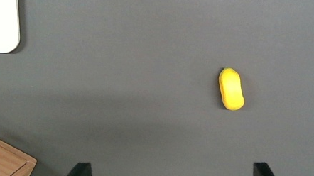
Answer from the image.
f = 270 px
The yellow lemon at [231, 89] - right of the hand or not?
yes
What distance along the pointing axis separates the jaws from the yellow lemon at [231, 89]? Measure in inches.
About 14.8 in, forward only.
